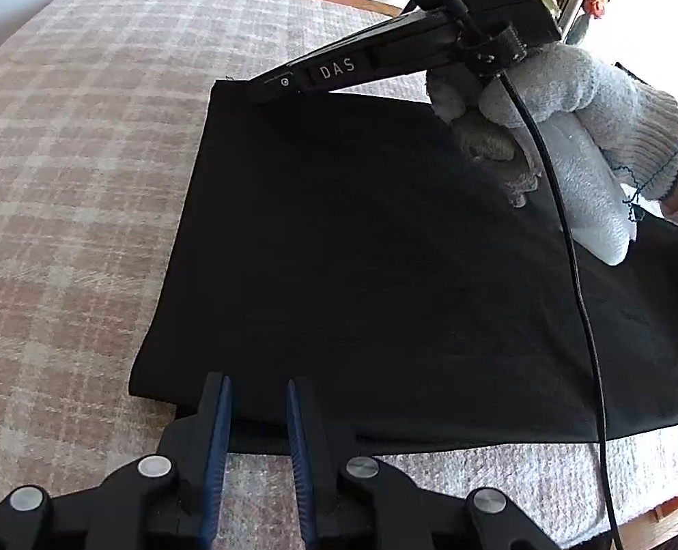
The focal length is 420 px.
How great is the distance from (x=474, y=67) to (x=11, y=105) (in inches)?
11.34

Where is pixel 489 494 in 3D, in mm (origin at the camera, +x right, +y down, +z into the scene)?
(32, 43, 72)

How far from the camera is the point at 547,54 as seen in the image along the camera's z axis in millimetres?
135

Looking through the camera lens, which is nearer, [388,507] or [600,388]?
[388,507]

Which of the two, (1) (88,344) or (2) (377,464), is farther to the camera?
(1) (88,344)

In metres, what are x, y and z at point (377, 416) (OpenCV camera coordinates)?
(0.017, 0.056, 0.162)

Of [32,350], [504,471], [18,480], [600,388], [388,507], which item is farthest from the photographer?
[600,388]

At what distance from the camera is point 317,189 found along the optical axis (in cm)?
21.8

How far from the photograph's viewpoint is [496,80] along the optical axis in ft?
0.499

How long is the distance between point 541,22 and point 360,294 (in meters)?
0.142

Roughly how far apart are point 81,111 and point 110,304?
15.2 cm

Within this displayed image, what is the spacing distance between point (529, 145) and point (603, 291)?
134 mm

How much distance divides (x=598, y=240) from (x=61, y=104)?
341 millimetres

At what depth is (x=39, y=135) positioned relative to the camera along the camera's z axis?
20.1cm

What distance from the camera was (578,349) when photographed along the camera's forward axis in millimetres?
215

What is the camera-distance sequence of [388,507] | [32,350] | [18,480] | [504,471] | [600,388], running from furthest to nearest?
[600,388] → [504,471] → [32,350] → [18,480] → [388,507]

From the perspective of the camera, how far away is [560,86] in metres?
0.139

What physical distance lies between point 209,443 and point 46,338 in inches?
4.35

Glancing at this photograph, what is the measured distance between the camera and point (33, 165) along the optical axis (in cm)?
18.7

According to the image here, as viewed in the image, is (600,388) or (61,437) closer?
(61,437)

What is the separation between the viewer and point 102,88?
24.0cm

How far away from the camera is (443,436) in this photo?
6.55 inches

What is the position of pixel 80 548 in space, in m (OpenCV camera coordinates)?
(-0.046, 0.053, 0.055)
